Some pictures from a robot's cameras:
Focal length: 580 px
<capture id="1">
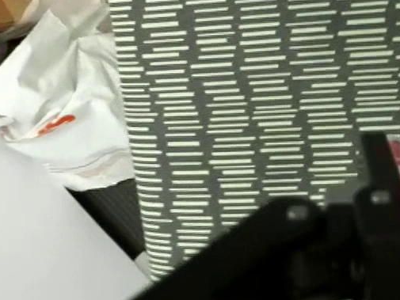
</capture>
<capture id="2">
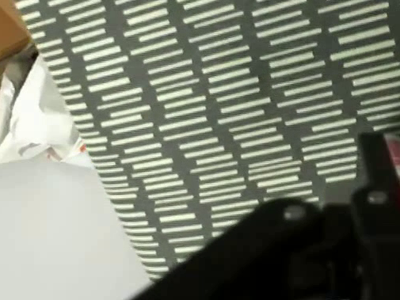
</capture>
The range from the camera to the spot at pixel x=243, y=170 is 0.314 metres.
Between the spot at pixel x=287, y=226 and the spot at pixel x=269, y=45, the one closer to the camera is the spot at pixel x=287, y=226.
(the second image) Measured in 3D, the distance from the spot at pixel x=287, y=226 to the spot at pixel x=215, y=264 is 0.018 metres.
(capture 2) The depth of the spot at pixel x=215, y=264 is 0.106 metres.
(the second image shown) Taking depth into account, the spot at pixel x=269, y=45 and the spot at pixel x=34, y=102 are 0.555 metres apart.
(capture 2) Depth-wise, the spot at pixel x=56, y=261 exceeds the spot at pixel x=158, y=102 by 0.589 metres.
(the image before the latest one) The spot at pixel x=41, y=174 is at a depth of 1.080 metres.
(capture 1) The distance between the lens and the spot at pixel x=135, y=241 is 1.144 metres.
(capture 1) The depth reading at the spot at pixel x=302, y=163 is 0.396 metres.
